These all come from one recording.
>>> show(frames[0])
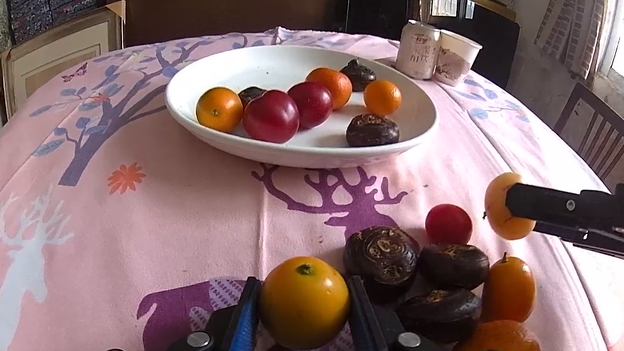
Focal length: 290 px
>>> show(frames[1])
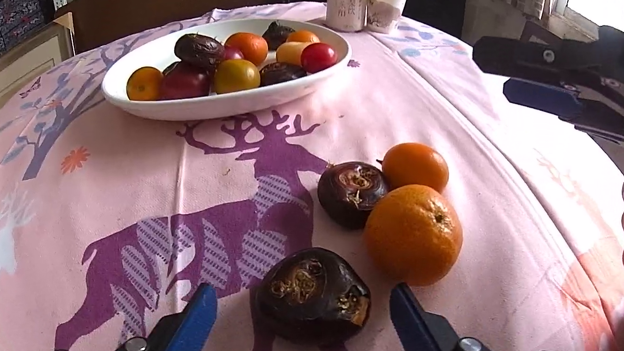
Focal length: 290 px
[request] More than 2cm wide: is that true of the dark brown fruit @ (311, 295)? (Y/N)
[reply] Y
